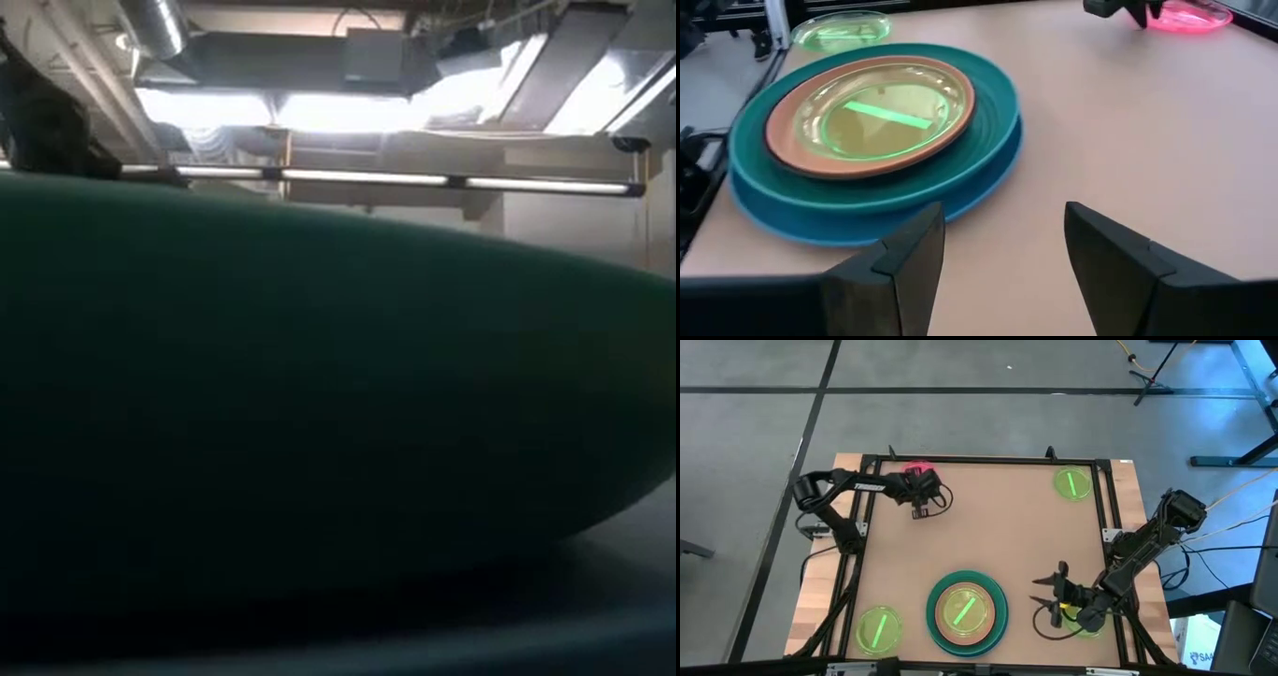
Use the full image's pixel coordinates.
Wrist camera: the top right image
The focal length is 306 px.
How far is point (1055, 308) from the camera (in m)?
0.189
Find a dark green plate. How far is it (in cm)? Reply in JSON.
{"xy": [988, 93], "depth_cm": 30.9}
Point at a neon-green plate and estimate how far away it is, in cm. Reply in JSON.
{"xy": [882, 117], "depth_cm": 29.3}
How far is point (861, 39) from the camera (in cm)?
46.5
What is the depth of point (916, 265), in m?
0.069
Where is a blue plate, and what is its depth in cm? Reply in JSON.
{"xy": [867, 214], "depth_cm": 20.1}
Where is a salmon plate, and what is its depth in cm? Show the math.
Position in the image: (806, 148)
Endpoints: (766, 140), (974, 93)
Size in the image = √((974 - 766)² + (140 - 93)²) = 213 px
True size ≈ 18.1 cm
Depth = focal length · true size / size in the image = 306 · 18.1 / 213 = 26.0 cm
